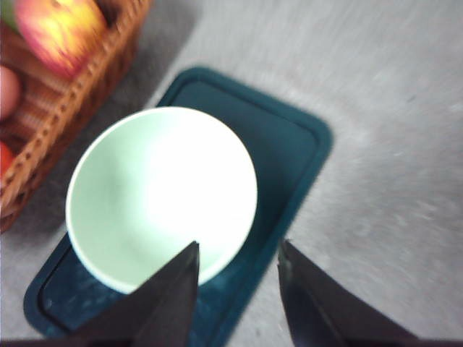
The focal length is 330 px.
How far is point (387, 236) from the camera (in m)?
0.263
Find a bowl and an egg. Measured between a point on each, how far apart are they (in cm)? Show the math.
Bowl: pixel (164, 181), depth ≈ 28.3 cm
Egg: pixel (10, 83), depth ≈ 30.0 cm
Offset in the image plane ≈ 17.0 cm
Depth offset = 30.0 − 28.3 = 1.7 cm
Total distance = √(offset in the image plane² + depth offset²) = √(17.0² + 1.7²) = 17.1 cm
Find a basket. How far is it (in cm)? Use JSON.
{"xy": [40, 142], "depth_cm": 24.2}
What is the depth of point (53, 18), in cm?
25.8
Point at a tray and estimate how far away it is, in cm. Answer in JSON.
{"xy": [286, 141], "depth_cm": 29.1}
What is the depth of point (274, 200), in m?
0.277
